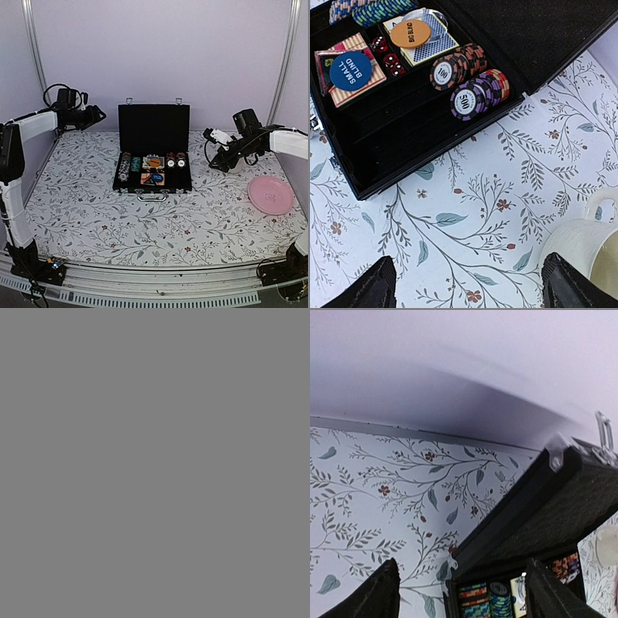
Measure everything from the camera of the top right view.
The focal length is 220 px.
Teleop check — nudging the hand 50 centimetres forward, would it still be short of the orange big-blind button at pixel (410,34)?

No

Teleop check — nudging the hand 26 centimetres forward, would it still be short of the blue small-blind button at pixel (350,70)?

No

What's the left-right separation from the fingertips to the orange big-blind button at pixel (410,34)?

6.7 centimetres to the left

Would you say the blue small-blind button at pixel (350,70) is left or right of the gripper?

Left

